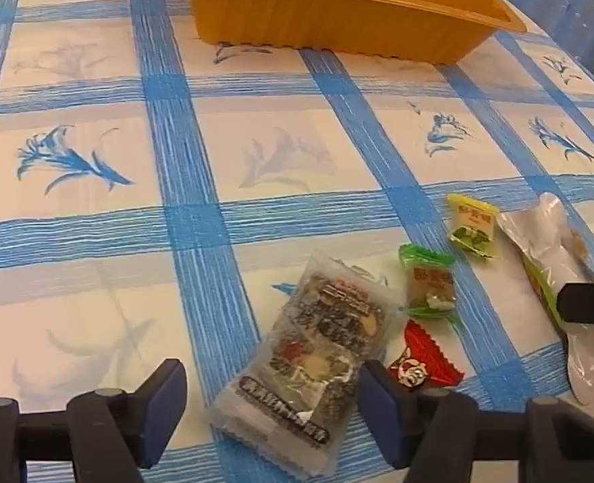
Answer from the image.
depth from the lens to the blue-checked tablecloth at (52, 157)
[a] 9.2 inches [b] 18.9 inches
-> a
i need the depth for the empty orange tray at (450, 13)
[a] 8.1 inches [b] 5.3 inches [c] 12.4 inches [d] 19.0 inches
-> c
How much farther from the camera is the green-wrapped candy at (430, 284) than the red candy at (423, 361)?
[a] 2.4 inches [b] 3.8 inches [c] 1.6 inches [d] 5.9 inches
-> c
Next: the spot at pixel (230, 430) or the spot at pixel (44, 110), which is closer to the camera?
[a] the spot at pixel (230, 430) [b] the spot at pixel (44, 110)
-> a
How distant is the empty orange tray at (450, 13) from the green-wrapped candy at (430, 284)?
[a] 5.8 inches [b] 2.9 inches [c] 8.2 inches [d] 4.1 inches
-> c
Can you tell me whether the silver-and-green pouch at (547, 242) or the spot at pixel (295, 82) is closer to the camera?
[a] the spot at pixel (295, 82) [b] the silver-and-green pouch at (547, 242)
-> b
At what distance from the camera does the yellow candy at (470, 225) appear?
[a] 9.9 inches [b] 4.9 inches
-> a
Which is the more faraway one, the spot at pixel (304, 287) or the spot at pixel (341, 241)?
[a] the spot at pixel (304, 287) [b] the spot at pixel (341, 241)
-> b
